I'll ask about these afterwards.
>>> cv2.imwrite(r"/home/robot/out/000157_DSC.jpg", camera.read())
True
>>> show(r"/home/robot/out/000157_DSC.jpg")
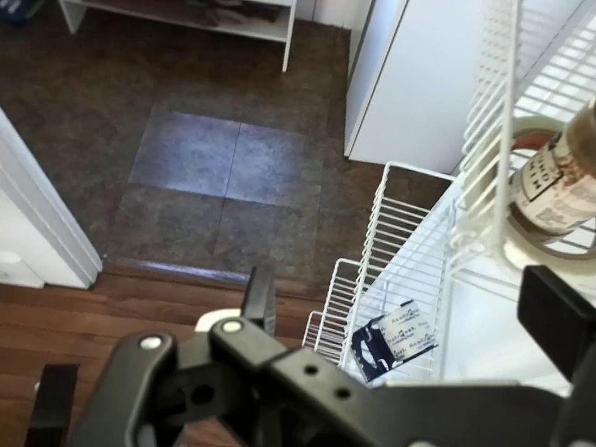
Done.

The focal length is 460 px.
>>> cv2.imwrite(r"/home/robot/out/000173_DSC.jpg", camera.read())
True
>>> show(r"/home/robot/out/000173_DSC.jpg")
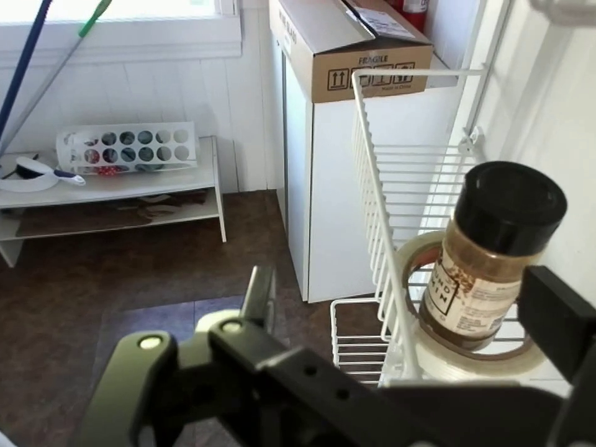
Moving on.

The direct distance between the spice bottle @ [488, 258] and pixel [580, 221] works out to 0.15 m.
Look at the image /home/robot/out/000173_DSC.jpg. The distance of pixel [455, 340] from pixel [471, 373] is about 0.02 m.
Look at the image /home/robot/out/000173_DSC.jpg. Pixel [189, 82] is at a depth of 1.52 m.
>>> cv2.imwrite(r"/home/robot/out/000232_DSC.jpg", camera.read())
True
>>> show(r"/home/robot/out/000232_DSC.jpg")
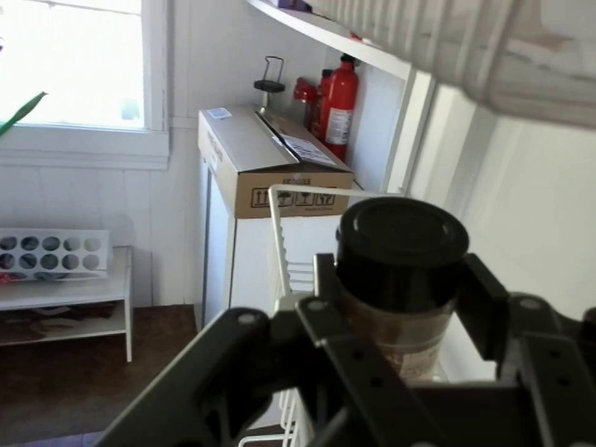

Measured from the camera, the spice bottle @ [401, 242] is 0.14 m away.
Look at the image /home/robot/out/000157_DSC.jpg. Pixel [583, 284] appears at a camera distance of 0.26 m.
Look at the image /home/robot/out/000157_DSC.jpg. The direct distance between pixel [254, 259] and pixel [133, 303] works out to 0.35 m.
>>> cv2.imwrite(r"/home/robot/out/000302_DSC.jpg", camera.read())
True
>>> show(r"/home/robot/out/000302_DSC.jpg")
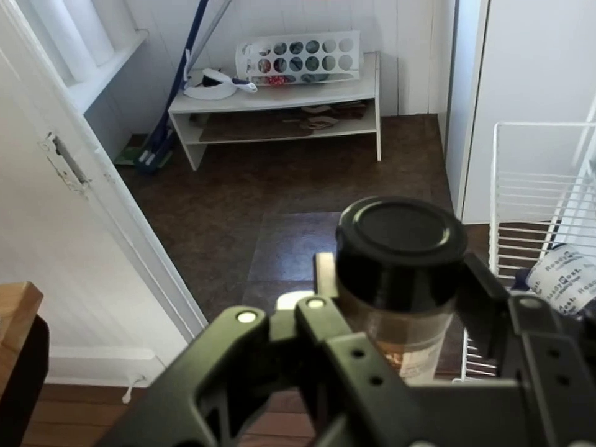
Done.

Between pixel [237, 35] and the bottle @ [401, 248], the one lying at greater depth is pixel [237, 35].
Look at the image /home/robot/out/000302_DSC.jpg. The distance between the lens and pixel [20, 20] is 0.57 m.
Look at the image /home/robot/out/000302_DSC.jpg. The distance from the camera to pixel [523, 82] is 1.04 m.
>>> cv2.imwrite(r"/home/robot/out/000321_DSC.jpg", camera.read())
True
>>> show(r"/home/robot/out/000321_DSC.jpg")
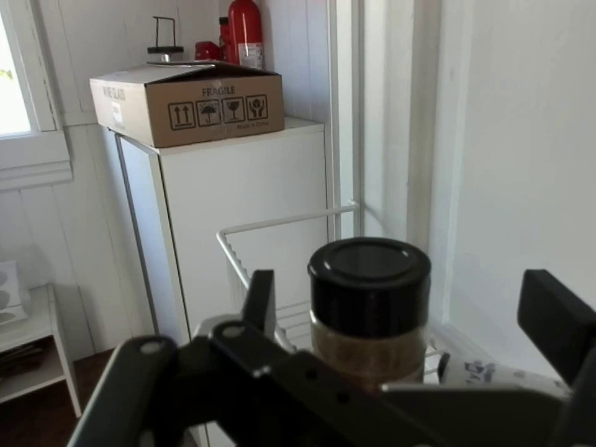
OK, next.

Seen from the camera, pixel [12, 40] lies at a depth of 1.14 m.
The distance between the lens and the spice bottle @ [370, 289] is 0.15 m.
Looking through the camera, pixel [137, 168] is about 0.93 m away.
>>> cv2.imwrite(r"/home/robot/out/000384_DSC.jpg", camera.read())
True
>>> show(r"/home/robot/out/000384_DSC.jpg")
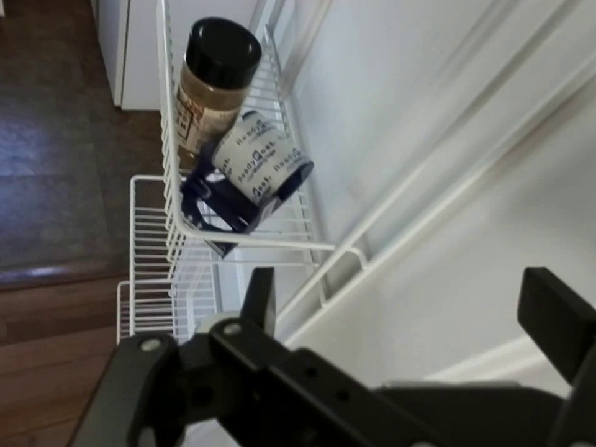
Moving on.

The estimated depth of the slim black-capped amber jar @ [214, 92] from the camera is 0.29 m.
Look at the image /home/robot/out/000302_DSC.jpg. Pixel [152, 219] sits 1.67 m from the camera.
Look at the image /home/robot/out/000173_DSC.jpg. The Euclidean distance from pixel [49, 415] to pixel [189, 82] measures 1.07 m.
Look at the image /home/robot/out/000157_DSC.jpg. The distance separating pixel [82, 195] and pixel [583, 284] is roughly 1.35 m.
